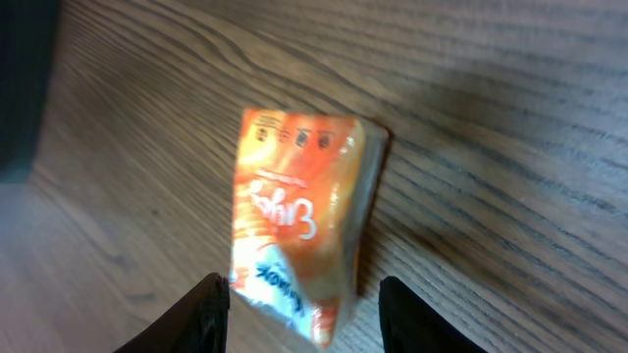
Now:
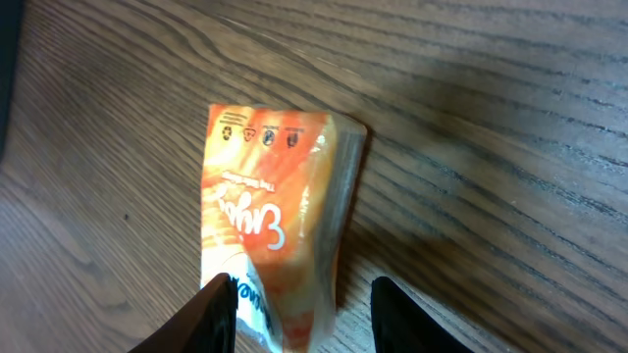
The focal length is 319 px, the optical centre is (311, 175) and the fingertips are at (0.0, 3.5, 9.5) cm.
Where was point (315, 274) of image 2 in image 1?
[342, 261]
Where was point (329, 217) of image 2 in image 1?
[354, 211]
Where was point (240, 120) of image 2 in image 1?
[274, 123]
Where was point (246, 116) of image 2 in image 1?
[280, 119]
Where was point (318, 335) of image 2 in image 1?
[342, 320]
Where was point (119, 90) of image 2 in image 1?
[150, 94]
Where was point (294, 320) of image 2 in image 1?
[324, 302]
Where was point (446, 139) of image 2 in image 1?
[461, 143]
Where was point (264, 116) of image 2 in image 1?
[297, 120]
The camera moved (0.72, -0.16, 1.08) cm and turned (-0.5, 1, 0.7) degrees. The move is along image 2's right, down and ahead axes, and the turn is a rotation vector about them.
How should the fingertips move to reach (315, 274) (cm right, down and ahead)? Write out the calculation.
In image 1: (342, 261)
Lens distortion: small
Corrected for the turn = (342, 261) rotated by (0.5, -1, -0.7) degrees = (337, 258)
Parallax in x = 337 - 315 = 22 px
Pixels from centre = 337 - 311 = 26 px
Depth = (focal length * move right - pixels from centre * move ahead) / parallax = (319 * 0.72 - 26 * 1.08) / 22 = (229.68 - 28.08) / 22 = 201.6 / 22 = 9.2 cm
Right of the camera = (x - centre x) * depth / focal length = (315 - 311) * 9.2 / 319 = 0.1 cm
Down from the camera = (y - centre y) * depth / focal length = (274 - 175) * 9.2 / 319 = 2.9 cm
Offset = (right, down, depth) - fingertips = (0.1, 2.9, 9.2) - (0.0, 3.5, 9.5) = (0.1, -0.6, -0.3) cm
Between the fingers? yes
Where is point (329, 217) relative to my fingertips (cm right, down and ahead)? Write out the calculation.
In image 1: (354, 211)
Lens distortion: small
Corrected for the turn = (354, 211) rotated by (0.5, -1, -0.7) degrees = (349, 208)
Parallax in x = 349 - 329 = 20 px
Pixels from centre = 349 - 311 = 38 px
Depth = (focal length * move right - pixels from centre * move ahead) / parallax = (319 * 0.72 - 38 * 1.08) / 20 = (229.68 - 41.04) / 20 = 188.64 / 20 = 9.4 cm
Right of the camera = (x - centre x) * depth / focal length = (329 - 311) * 9.4 / 319 = 0.5 cm
Down from the camera = (y - centre y) * depth / focal length = (217 - 175) * 9.4 / 319 = 1.2 cm
Offset = (right, down, depth) - fingertips = (0.5, 1.2, 9.4) - (0.0, 3.5, 9.5) = (0.5, -2.3, -0.1) cm
Between the fingers? no
